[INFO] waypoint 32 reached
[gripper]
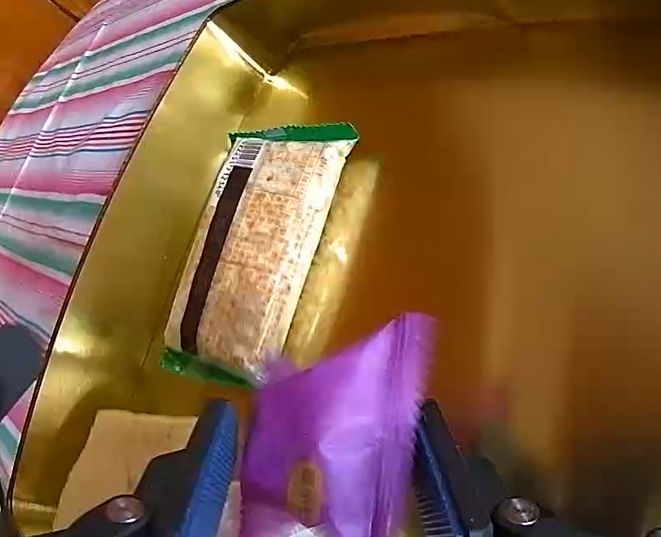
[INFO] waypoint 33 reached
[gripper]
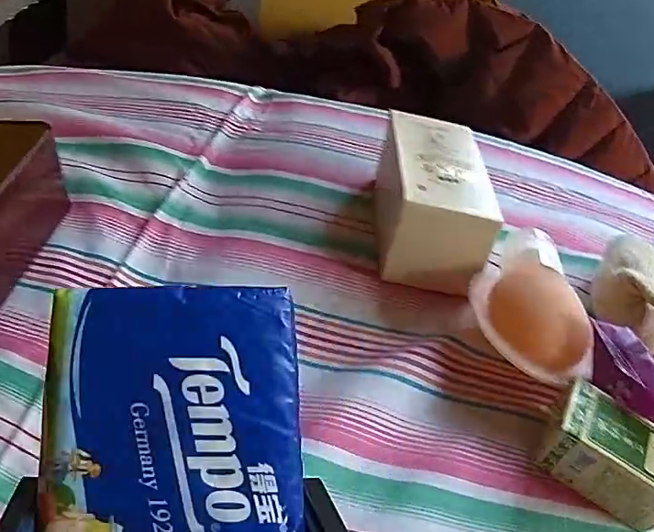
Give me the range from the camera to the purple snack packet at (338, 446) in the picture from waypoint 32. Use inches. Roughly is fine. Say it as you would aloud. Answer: Four inches
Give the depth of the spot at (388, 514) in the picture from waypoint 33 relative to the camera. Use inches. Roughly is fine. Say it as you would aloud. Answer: Eight inches
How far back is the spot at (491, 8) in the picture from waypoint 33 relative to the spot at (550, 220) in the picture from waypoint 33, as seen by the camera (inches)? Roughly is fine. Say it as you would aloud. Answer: Seven inches
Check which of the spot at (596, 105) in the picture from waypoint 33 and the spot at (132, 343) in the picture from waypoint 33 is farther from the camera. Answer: The spot at (596, 105) in the picture from waypoint 33
